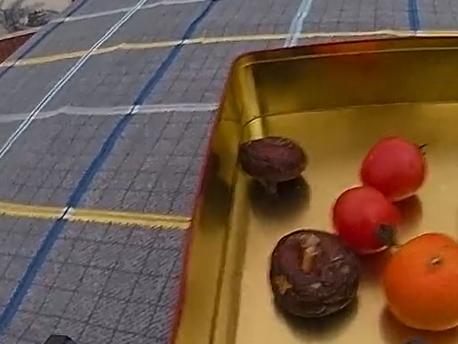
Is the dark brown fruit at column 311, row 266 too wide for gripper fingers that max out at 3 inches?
No
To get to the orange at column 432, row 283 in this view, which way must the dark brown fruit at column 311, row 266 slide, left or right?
Right
